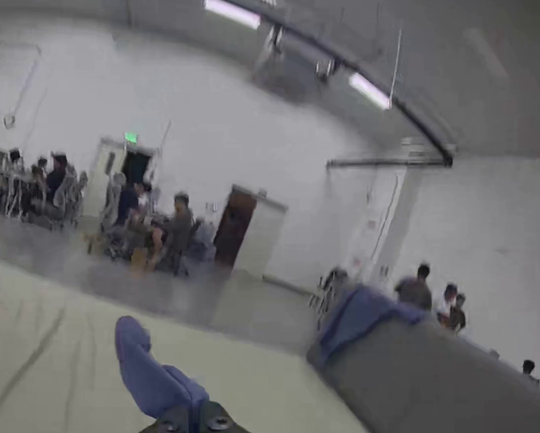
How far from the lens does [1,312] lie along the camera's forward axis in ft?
1.889

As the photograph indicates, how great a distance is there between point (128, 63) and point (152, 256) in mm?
5477

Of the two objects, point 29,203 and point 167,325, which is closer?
point 167,325

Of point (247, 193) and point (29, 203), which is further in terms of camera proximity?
point (247, 193)

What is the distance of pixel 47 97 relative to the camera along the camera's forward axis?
5.346 meters

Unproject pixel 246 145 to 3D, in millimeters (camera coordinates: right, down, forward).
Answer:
(-549, -1903, 7421)

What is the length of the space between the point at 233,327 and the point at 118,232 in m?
2.127

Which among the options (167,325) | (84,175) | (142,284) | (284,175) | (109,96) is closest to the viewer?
(167,325)

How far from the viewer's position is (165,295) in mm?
3173

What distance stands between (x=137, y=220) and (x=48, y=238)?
55.53 inches

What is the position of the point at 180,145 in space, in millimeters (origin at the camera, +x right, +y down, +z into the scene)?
(-2153, -1871, 6780)

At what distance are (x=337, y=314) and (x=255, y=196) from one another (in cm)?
634.7

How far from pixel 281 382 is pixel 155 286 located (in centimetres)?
272.7

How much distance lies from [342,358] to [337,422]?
14.03 inches

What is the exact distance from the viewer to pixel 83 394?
47.7cm

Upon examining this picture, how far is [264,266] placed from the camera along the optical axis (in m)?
7.848

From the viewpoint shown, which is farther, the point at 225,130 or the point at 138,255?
the point at 225,130

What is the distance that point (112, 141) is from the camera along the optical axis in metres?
6.119

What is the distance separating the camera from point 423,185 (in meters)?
7.902

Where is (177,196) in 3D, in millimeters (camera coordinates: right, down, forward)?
(-1492, -356, 4469)

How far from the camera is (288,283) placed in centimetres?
816.8

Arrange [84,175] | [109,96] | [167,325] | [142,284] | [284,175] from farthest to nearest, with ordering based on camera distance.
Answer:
[284,175]
[109,96]
[84,175]
[142,284]
[167,325]

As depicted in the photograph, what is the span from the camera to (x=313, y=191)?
8.230 meters
